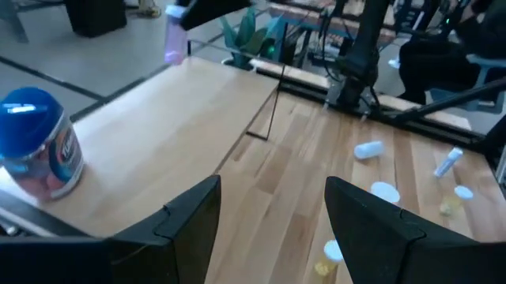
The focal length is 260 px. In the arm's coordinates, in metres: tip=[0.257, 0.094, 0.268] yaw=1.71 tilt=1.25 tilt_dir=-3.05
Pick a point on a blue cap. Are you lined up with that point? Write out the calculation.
Blue cap: at (30, 109)
Going straight down, the gripper lands: below the image
Offset right in the image ≈ -0.185 m
Offset up in the image ≈ 0.102 m
Image right, in the arm's axes = (cos(yaw), sin(yaw)) = (cos(1.71), sin(1.71)) = (-0.139, 0.990)
Image up, in the arm's axes = (-sin(yaw), cos(yaw)) = (-0.990, -0.139)
Move = offset right × image right + offset up × image up = -0.185 × (-0.139, 0.990) + 0.102 × (-0.990, -0.139) = (-0.075, -0.197) m
Goal = tip + move = (0.257, 0.094) + (-0.075, -0.197) = (0.182, -0.103) m
Length of the move = √((-0.075)² + (-0.197)²) = 0.211 m
Lined up (within 0.02 m)? 0.211 ≥ 0.02, so no
